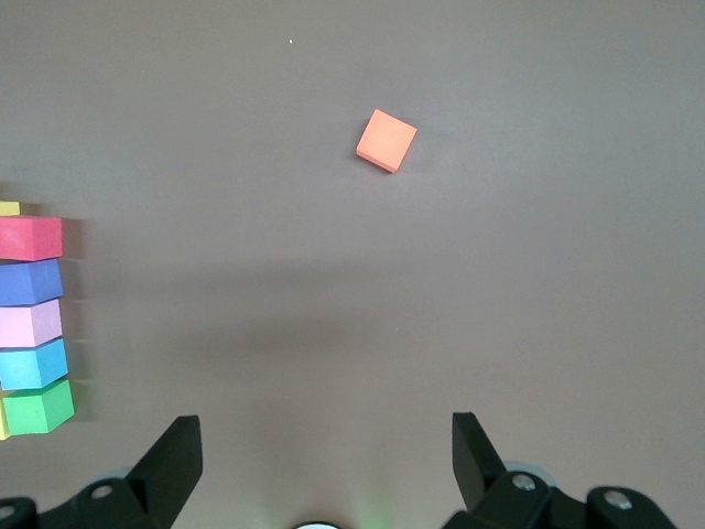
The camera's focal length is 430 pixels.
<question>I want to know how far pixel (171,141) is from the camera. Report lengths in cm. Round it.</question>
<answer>Around 63 centimetres.</answer>
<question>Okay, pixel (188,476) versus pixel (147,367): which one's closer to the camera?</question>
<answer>Pixel (188,476).</answer>
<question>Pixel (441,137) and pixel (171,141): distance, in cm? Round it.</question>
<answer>Around 40 centimetres.</answer>
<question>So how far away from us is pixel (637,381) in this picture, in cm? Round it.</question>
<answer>Around 67 centimetres.</answer>
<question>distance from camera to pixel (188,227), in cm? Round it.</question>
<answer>Around 65 centimetres.</answer>
